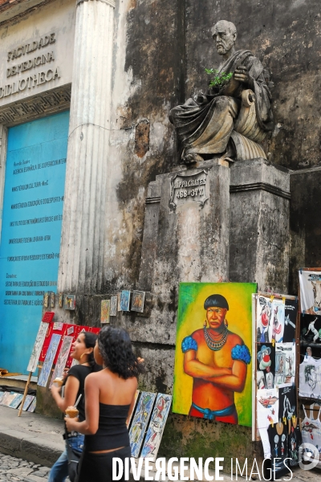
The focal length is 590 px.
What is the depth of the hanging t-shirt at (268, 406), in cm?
529.3
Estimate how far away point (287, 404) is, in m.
5.584
